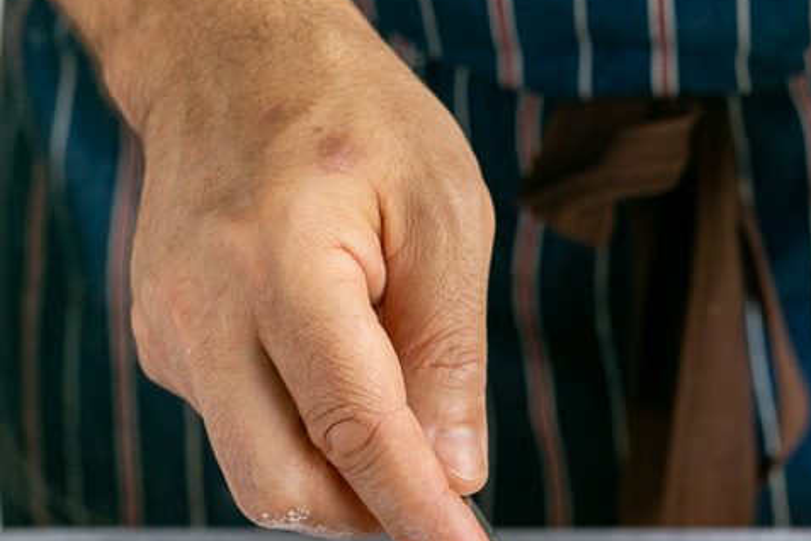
Q: the depth at the brown apron strap seen at x=677, y=296, in centimetres?
A: roughly 98.2 cm
Q: How far does the surface at x=63, y=232 sit from the brown apron strap seen at x=677, y=296, in centimetres?
A: roughly 19.3 cm
Q: In terms of distance to the camera, which is greater: the surface at x=269, y=250 or the surface at x=16, y=351?
A: the surface at x=16, y=351
Q: How far does the camera sit from the surface at x=63, y=232, in centimetres?
A: roughly 101.0 cm
Q: How far is the surface at x=703, y=26 from me, looking through this camera, in centimetres?
A: roughly 90.1 cm
